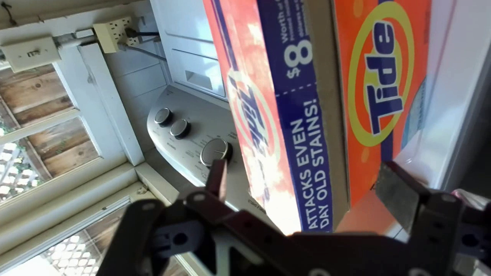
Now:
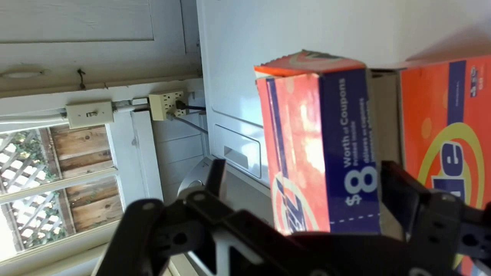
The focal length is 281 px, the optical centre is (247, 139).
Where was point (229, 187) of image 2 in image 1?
[196, 110]
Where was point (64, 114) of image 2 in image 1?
[2, 57]
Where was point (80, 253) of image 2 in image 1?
[65, 195]
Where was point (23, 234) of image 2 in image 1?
[0, 191]
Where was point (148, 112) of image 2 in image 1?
[97, 44]
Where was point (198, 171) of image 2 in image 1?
[164, 100]
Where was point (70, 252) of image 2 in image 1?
[54, 195]
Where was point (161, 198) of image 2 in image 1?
[132, 133]
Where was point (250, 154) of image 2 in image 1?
[212, 75]
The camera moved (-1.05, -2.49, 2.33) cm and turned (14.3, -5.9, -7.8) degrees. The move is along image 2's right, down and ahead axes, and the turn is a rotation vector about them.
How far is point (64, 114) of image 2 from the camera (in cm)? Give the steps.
Same point in image 1: (2, 57)
Lens distortion: small
With the camera's turn undone = (2, 57) rotated by (-14.3, 5.9, 7.8) degrees = (66, 106)
Shift in y = 106 - 114 = -8 px, too small to triangulate
Estimated depth ~ 77.4 cm
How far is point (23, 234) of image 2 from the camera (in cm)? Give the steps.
Same point in image 1: (0, 191)
Lens distortion: small
With the camera's turn undone = (0, 191) rotated by (-14.3, 5.9, 7.8) degrees = (25, 228)
Shift in y = 228 - 234 = -6 px, too small to triangulate
Estimated depth ~ 190.3 cm
